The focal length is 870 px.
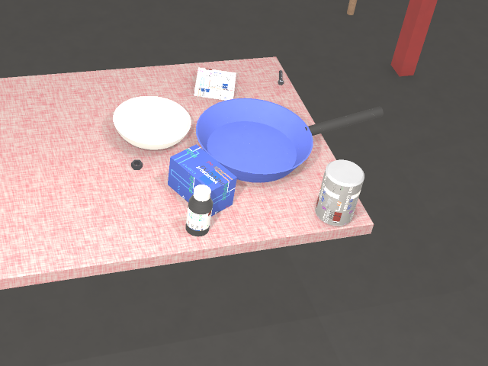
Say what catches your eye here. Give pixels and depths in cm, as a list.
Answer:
- bowl [152,122]: 182.0 cm
- box [215,84]: 191.2 cm

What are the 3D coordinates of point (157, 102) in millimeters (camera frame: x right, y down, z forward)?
(-181, -168, 1825)

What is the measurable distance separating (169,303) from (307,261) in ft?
1.384

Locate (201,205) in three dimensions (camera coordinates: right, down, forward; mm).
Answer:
(-75, 40, 1554)

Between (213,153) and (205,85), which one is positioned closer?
(213,153)

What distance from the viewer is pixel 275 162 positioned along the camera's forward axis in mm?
1779

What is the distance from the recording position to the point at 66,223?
1.581 m

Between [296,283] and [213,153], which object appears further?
[296,283]

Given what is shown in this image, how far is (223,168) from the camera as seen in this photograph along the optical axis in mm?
1638

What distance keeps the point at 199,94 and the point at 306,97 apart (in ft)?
3.803

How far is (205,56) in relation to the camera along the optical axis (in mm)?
3128

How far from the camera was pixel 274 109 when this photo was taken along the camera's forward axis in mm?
1856

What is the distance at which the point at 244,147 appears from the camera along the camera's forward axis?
5.904 ft

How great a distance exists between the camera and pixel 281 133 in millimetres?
1849

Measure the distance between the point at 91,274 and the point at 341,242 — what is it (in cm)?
113.2

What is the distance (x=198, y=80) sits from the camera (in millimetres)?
1914

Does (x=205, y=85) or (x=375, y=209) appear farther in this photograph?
(x=375, y=209)

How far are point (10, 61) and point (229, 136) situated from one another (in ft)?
4.588
